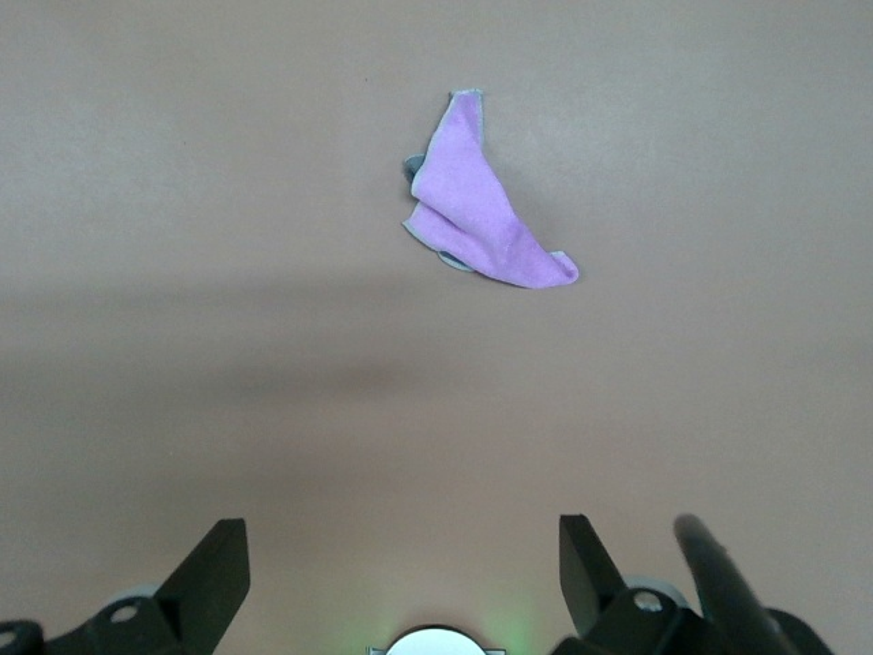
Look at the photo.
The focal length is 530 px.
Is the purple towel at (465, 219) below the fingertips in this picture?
No.
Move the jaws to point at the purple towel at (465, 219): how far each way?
Right: 4.1 cm, up: 12.8 cm.
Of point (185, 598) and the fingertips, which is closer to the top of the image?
The fingertips.
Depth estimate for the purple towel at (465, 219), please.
Approximately 53.8 cm.
